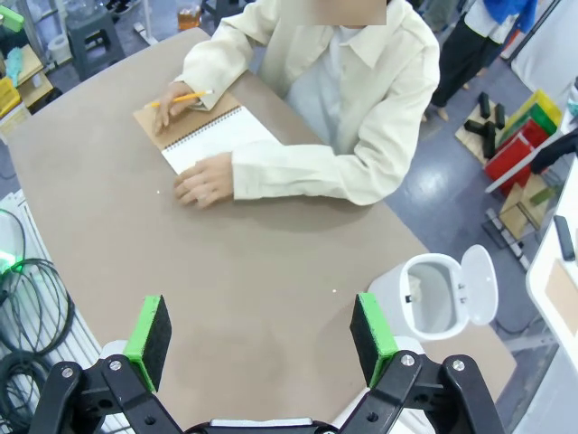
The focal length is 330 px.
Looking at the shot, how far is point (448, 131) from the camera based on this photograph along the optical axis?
2.058m

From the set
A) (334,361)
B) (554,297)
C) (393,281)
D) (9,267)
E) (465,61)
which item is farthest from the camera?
(465,61)

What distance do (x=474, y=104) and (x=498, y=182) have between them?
2.806ft

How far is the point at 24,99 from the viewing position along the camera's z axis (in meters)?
1.362

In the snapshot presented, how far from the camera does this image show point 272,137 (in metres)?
0.667

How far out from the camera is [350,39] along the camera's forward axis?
51.9cm

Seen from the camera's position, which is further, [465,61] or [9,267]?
[465,61]

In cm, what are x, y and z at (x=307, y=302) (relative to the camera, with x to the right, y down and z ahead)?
(3.0, 13.5, 55.5)

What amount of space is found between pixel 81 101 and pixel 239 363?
67.4 centimetres

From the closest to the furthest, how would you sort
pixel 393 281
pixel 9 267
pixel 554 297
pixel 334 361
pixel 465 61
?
pixel 393 281, pixel 334 361, pixel 9 267, pixel 554 297, pixel 465 61

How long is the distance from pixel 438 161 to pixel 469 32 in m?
0.868

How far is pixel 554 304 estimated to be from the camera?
2.214ft

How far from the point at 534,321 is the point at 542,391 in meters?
0.468

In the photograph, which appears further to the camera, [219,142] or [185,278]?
[219,142]

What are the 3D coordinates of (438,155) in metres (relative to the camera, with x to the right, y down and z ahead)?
(0.961, -0.443, 1.946)

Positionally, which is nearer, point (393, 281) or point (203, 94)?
point (393, 281)

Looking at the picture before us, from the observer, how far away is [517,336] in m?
1.542

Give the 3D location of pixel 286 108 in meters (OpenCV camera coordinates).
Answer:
(-0.008, -0.259, 0.707)

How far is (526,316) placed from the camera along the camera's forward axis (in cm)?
161.0

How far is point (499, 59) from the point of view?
2742 millimetres

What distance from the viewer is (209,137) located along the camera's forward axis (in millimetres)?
642

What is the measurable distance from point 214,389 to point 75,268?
0.326 meters

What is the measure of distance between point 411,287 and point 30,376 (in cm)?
84.0
